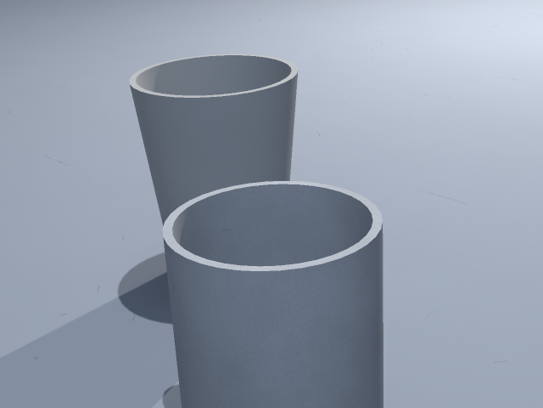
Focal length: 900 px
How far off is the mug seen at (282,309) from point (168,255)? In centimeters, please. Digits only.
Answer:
4.0
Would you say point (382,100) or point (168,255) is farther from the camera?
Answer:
point (382,100)
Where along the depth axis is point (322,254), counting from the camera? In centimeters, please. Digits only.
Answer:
31.2
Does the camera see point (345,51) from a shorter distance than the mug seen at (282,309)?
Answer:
Nope.
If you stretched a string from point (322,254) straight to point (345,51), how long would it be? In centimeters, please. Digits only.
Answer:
59.5
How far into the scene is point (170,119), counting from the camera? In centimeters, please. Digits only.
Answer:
38.7
